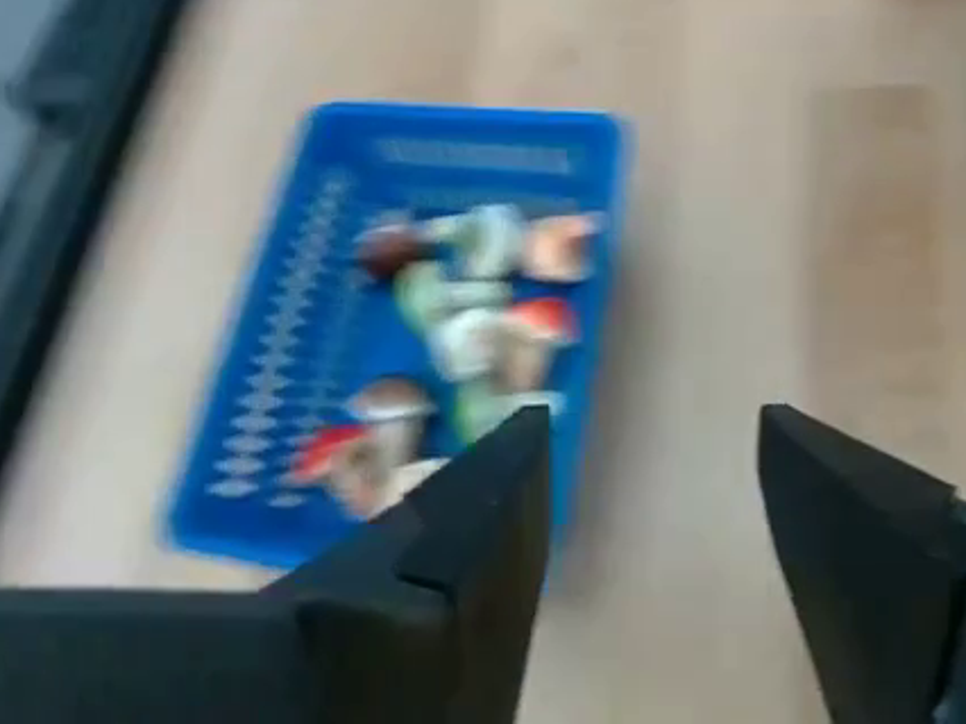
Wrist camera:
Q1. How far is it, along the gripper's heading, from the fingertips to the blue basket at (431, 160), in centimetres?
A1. 17.2 cm more.

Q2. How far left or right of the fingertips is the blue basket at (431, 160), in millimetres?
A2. 68 mm to the left, approximately.

